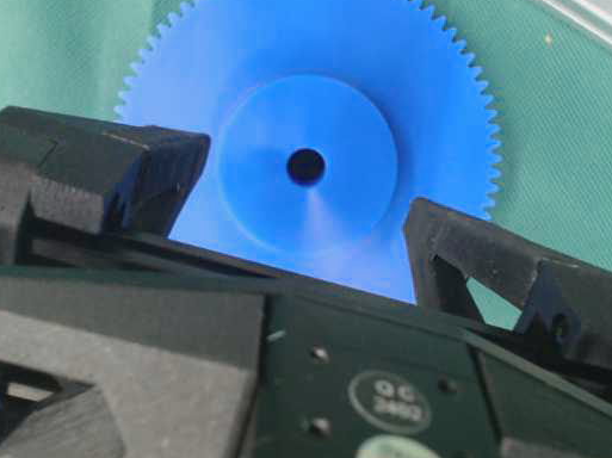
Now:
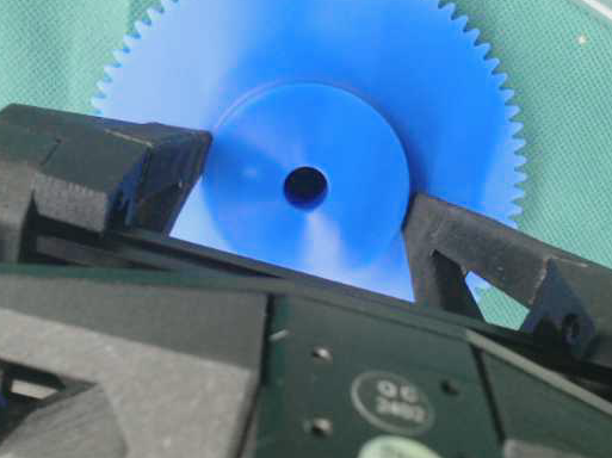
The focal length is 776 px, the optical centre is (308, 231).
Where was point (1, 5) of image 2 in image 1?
[41, 13]
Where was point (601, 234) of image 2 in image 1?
[573, 216]
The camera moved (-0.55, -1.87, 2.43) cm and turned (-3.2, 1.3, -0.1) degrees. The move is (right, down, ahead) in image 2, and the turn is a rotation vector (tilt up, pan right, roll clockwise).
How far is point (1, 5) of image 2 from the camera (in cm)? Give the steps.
In image 1: (41, 13)
Lens distortion: small
Corrected for the turn = (41, 13) rotated by (3.2, -1.3, 0.1) degrees = (17, -37)
Parallax in y = -37 - 5 = -42 px
Pixels from centre = -37 - 231 = -268 px
Depth = (focal length · move down - pixels from centre · move ahead) / parallax = (776 · (-1.87) - (-268) · 2.43) / (-42) = (-1451.12 - (-651.24)) / (-42) = -799.88 / (-42) = 19.0 cm
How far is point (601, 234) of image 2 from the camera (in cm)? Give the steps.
In image 1: (573, 216)
Lens distortion: small
Corrected for the turn = (573, 216) rotated by (3.2, -1.3, 0.1) degrees = (554, 173)
Parallax in y = 173 - 234 = -61 px
Pixels from centre = 173 - 231 = -58 px
Depth = (focal length · move down - pixels from centre · move ahead) / parallax = (776 · (-1.87) - (-58) · 2.43) / (-61) = (-1451.12 - (-140.94)) / (-61) = -1310.18 / (-61) = 21.5 cm
